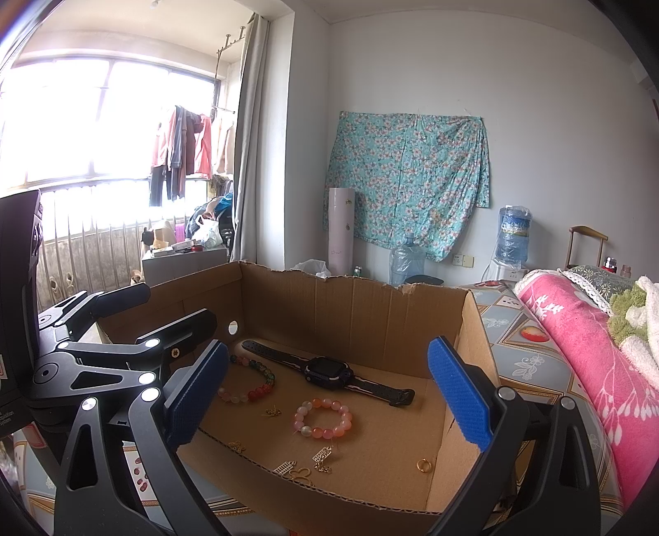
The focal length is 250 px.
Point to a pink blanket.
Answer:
(576, 363)

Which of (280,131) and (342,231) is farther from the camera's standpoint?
(342,231)

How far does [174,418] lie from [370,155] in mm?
2611

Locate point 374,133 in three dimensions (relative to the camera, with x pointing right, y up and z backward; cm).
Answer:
(47.9, 142.5, -222.3)

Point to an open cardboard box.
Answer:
(354, 309)

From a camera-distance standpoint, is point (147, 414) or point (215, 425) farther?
point (215, 425)

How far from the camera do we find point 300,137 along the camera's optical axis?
2.052 meters

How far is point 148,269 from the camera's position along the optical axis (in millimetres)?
1369

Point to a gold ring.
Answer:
(423,465)

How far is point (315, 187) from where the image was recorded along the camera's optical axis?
2.439m

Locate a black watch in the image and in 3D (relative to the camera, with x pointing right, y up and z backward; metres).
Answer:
(329, 371), at (0.004, -0.124, -0.311)

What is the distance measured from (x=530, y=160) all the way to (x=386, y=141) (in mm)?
1435

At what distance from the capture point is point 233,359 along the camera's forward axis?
34.5 cm

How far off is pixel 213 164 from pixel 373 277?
2.213m

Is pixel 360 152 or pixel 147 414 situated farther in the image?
pixel 360 152

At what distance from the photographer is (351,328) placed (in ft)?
1.125

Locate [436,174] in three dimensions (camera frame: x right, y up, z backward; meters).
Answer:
(1.012, 0.935, -2.050)

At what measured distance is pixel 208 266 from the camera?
167.8 cm

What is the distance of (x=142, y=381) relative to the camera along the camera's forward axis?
0.254 ft

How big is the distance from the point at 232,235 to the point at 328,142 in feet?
4.620

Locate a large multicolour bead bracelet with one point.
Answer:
(251, 382)

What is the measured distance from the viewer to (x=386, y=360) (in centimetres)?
32.9

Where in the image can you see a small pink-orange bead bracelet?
(323, 419)
